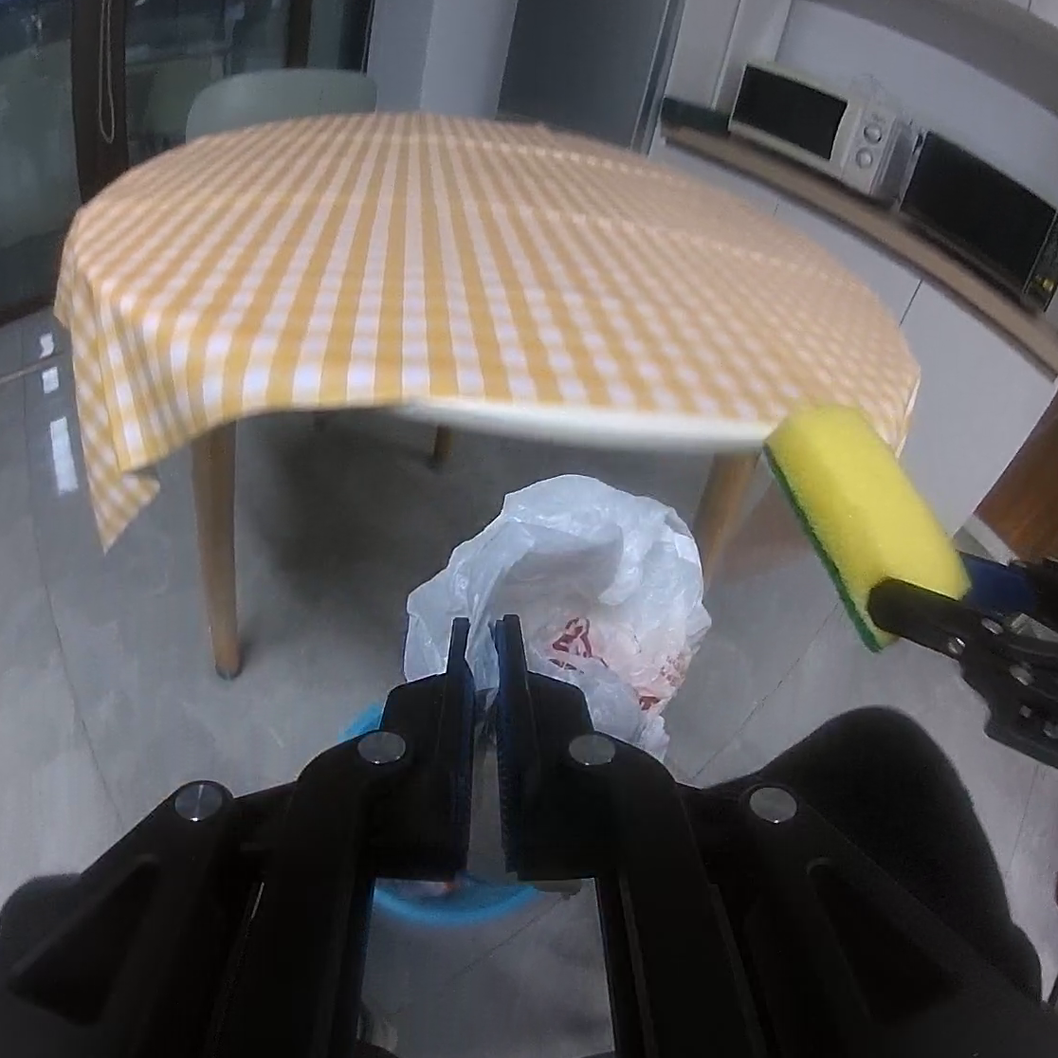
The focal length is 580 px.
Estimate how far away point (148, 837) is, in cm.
5.4
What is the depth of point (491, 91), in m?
1.573
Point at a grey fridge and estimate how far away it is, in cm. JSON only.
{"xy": [624, 17], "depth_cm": 107.9}
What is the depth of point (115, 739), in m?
0.713
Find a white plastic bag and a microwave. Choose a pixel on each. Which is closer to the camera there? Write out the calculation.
White plastic bag: at (597, 570), depth ≈ 13.8 cm
Microwave: at (787, 112), depth ≈ 110.4 cm
Compare the depths: 13.8 < 110.4
Closer to the camera: white plastic bag
